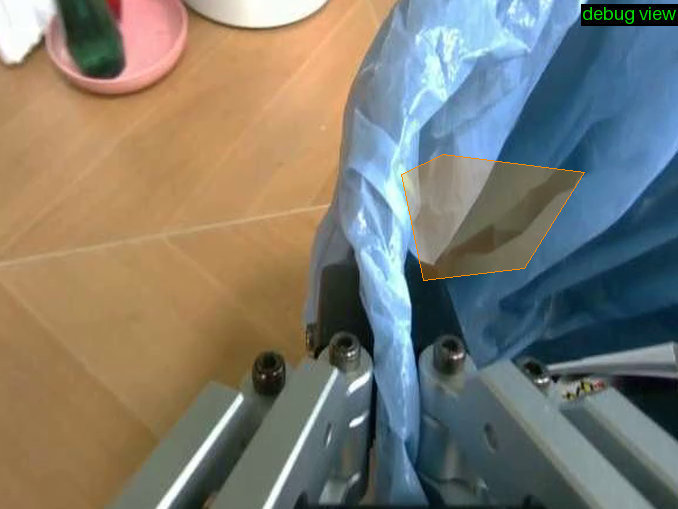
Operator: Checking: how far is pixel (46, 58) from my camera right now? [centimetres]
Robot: 60.9 centimeters
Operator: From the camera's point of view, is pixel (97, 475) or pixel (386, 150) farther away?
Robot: pixel (97, 475)
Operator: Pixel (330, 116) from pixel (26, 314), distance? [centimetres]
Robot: 45.8 centimeters
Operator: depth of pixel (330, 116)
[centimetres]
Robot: 62.6 centimeters
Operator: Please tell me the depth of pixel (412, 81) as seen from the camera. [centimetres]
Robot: 9.5 centimeters
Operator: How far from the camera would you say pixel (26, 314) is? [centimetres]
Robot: 44.4 centimeters
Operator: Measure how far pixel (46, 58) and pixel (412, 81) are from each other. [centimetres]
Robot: 74.1 centimeters
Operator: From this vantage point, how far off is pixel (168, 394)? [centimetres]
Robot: 42.6 centimeters
